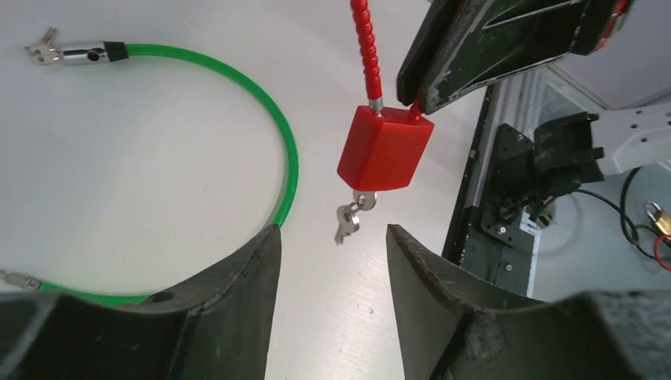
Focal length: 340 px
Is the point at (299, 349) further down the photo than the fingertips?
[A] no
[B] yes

[B] yes

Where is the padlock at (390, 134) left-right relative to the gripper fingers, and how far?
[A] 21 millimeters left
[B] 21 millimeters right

[B] 21 millimeters right

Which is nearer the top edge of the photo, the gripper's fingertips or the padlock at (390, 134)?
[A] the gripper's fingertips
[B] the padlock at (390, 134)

[B] the padlock at (390, 134)

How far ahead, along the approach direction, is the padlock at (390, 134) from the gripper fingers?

16 millimeters

